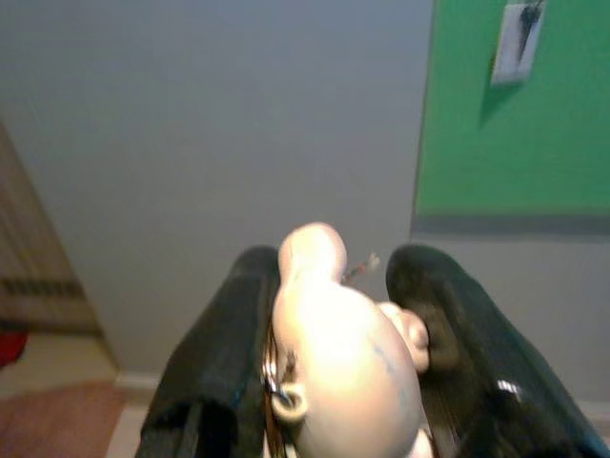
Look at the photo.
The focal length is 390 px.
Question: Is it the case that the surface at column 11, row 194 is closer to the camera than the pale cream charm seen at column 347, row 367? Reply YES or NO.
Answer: NO.

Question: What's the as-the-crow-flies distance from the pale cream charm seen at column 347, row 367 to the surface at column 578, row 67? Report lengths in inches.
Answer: Approximately 21.0 inches.

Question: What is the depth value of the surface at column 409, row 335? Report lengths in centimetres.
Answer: Approximately 7.4 centimetres.

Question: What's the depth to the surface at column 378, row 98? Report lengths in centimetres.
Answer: Approximately 49.7 centimetres.

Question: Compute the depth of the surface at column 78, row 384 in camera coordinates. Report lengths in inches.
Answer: Approximately 37.3 inches.

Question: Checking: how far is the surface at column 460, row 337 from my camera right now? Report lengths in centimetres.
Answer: Approximately 6.5 centimetres.

